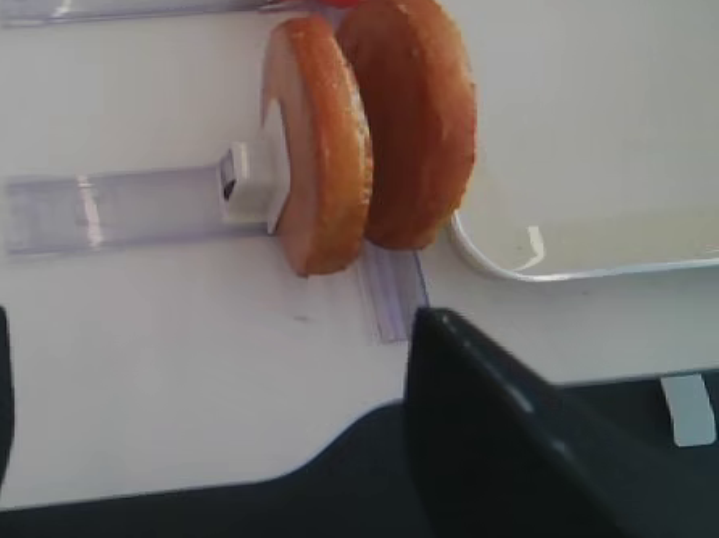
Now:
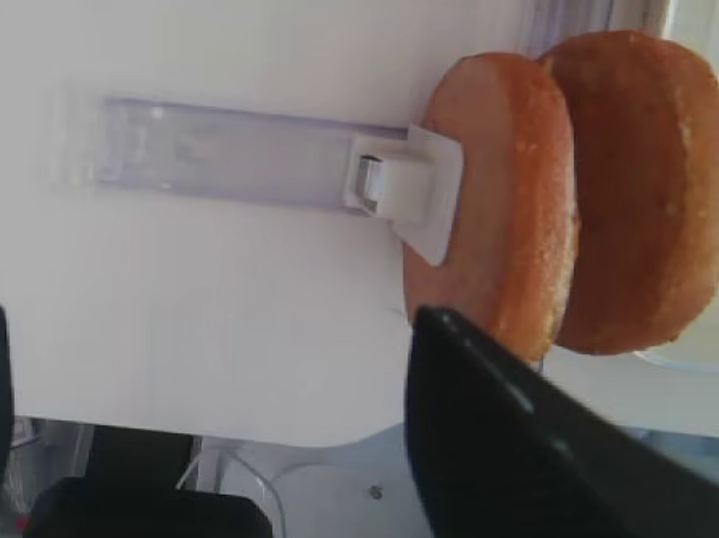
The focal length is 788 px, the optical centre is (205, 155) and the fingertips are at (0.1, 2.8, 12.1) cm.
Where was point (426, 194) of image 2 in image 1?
[269, 155]
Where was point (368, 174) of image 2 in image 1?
[226, 168]
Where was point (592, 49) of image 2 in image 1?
[353, 17]
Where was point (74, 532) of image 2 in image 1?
out of view
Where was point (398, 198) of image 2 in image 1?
[251, 167]
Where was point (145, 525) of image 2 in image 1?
out of view
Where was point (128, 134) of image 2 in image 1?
[30, 210]
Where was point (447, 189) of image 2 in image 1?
[280, 139]
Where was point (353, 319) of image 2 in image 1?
[264, 333]
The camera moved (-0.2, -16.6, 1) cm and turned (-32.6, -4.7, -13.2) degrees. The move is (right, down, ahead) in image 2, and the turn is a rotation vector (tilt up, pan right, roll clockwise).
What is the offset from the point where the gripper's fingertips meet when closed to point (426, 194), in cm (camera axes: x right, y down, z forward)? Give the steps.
Same point in image 1: (269, 155)
Lens distortion: small
Without the rotation = (269, 155) rotated by (32.6, 4.7, 13.2) degrees = (411, -319)
Parallax in y = -319 - 194 = -513 px
Pixels from centre = -319 - 155 = -474 px
Depth = (focal length × move down - pixels from centre × move ahead) / parallax = (788 × (-16.6) - (-474) × 1) / (-513) = (-13080.8 - (-474)) / (-513) = -12606.8 / (-513) = 24.6 cm
Right of the camera = (x - centre x) × depth / focal length = (426 - 205) × 24.6 / 788 = 6.9 cm
Down from the camera = (y - centre y) × depth / focal length = (194 - 155) × 24.6 / 788 = 1.2 cm
Offset = (right, down, depth) - fingertips = (6.9, 1.2, 24.6) - (0.1, 2.8, 12.1) = (6.8, -1.6, 12.5) cm
Between the fingers? no
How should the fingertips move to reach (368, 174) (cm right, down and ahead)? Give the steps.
Same point in image 1: (226, 168)
Lens distortion: small
Without the rotation = (226, 168) rotated by (32.6, 4.7, 13.2) degrees = (356, -313)
Parallax in y = -313 - 174 = -487 px
Pixels from centre = -313 - 155 = -468 px
Depth = (focal length × move down - pixels from centre × move ahead) / parallax = (788 × (-16.6) - (-468) × 1) / (-487) = (-13080.8 - (-468)) / (-487) = -12612.8 / (-487) = 25.9 cm
Right of the camera = (x - centre x) × depth / focal length = (368 - 205) × 25.9 / 788 = 5.4 cm
Down from the camera = (y - centre y) × depth / focal length = (174 - 155) × 25.9 / 788 = 0.6 cm
Offset = (right, down, depth) - fingertips = (5.4, 0.6, 25.9) - (0.1, 2.8, 12.1) = (5.3, -2.2, 13.8) cm
Between the fingers? no
